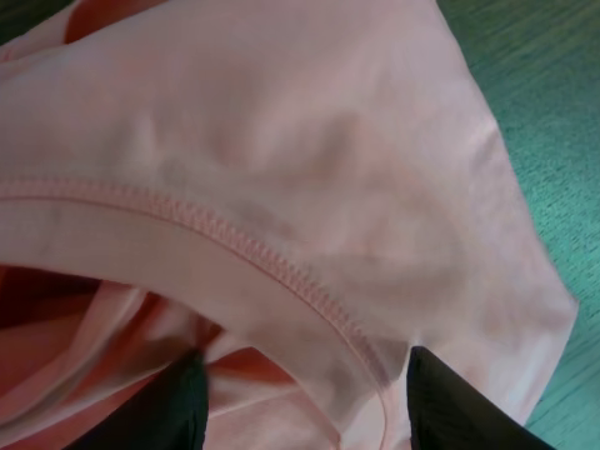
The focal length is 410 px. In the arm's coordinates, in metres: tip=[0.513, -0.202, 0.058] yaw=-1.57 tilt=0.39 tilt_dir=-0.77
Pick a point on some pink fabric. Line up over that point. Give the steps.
Pink fabric: pixel (231, 158)
Where the gripper would land: (306, 369)
Error right in the picture ~ -0.015 m
Error up in the picture ~ 0.049 m
Picture right, in the arm's axes = (cos(yaw), sin(yaw)) = (cos(-1.57), sin(-1.57)) = (0.001, -1.000)
Picture up, in the arm's axes = (-sin(yaw), cos(yaw)) = (1.000, 0.001)
Move = error right * picture right + error up * picture up = -0.015 * (0.001, -1.000) + 0.049 * (1.000, 0.001) = (0.049, 0.015) m
New position = tip + move = (0.513, -0.202) + (0.049, 0.015) = (0.562, -0.187) m
Distance to move = sqrt(0.049**2 + 0.015**2) = 0.051 m
Already lined up (within 0.02 m)? 0.051 >= 0.02, so no
